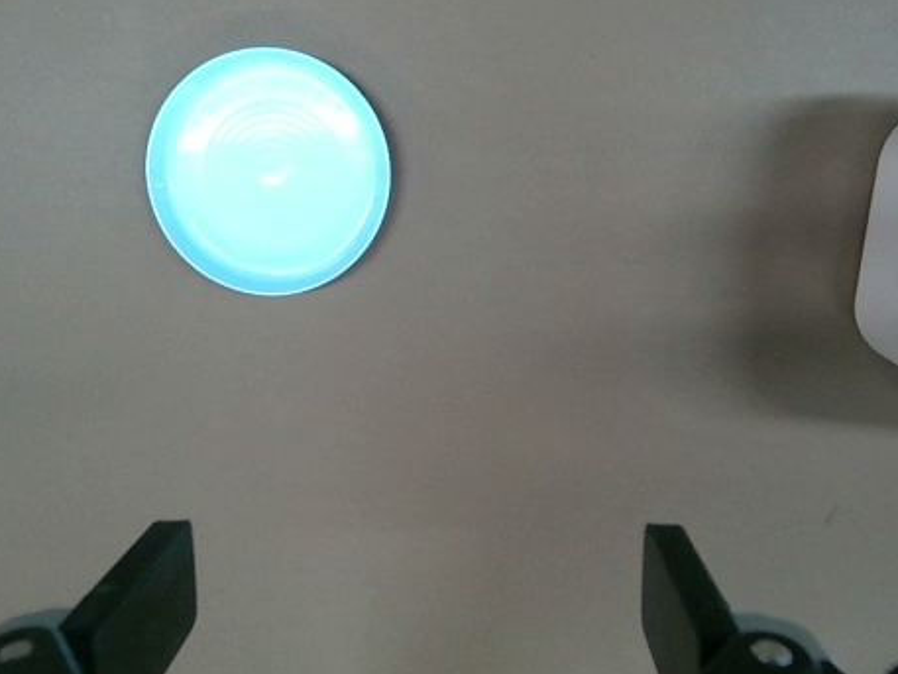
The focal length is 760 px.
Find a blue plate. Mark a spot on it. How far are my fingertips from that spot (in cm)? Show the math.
Where the fingertips would meet: pixel (418, 567), depth ≈ 16.4 cm
Blue plate: pixel (266, 154), depth ≈ 58.4 cm
Ahead = object depth - fingertip depth = 58.4 - 16.4 = 42.0 cm
Right of the fingertips ≈ -14.3 cm
Down from the fingertips ≈ -15.8 cm
Distance = √(ahead² + right² + down²) = √(42.0² + (-14.3)² + (-15.8)²) = 47.1 cm
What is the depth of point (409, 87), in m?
0.580
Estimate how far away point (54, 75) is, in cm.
58.3
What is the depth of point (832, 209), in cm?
58.8
